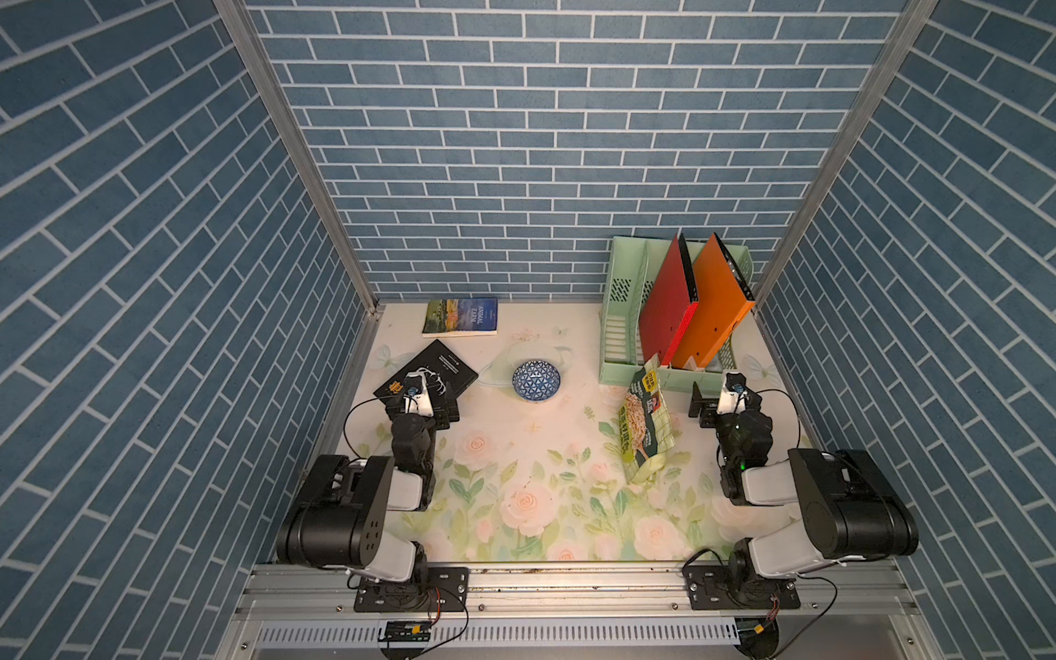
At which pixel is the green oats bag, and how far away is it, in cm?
(646, 439), 81.0 cm
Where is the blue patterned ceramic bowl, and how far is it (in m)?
(535, 380), 1.035 m
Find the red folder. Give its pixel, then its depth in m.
(672, 297), 0.813 m
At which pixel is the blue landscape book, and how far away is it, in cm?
(445, 317), 117.9 cm
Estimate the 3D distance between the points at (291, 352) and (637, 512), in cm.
82.1
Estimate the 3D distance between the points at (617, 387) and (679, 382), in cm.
15.2
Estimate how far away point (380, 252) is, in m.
1.132
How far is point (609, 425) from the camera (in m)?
0.971
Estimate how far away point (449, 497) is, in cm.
86.0
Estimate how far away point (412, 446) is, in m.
0.680
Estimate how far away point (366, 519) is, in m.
0.450
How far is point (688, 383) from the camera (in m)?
1.002
